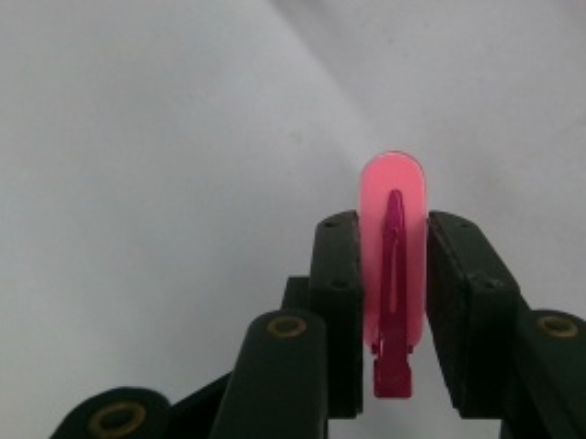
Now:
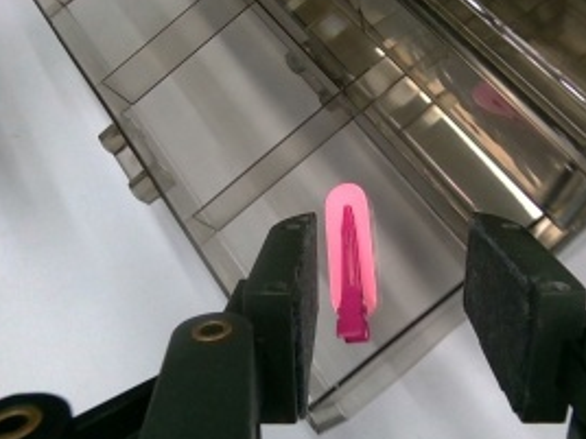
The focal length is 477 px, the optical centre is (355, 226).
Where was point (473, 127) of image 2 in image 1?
out of view
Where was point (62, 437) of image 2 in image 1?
on the gripper
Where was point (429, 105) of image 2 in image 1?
out of view
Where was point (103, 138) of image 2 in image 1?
out of view
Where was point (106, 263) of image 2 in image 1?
out of view
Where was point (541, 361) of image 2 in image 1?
on the gripper
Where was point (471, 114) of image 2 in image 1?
out of view
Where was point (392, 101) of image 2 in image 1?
out of view
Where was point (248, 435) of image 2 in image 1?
on the gripper
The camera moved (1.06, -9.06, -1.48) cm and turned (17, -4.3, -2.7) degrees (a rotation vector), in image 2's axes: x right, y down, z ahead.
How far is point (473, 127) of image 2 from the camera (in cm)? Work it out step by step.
Match in image 1: out of view, so can't triangulate
Depth ~ 20.0 cm
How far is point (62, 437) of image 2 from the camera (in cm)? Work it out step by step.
Match in image 1: it moves with the camera, so can't triangulate
Depth ~ 5.5 cm
